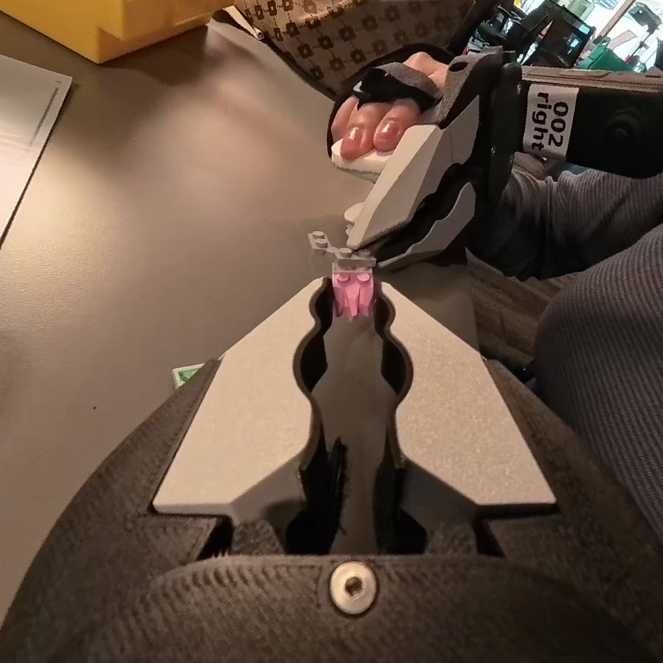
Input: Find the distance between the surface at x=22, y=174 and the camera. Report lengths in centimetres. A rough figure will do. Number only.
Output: 19
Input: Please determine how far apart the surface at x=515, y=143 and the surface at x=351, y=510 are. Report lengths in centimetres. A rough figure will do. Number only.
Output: 23
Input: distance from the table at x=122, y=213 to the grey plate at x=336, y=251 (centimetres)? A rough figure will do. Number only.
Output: 12
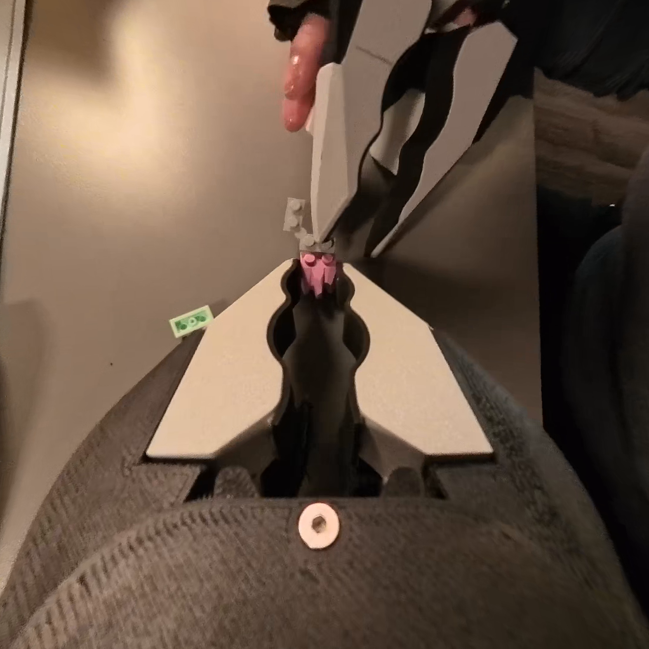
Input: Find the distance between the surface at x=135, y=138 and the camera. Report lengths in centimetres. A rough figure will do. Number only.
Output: 16
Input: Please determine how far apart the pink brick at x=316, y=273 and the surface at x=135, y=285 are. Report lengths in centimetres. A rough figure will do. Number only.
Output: 8
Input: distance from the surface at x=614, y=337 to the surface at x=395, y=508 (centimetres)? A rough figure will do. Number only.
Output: 23
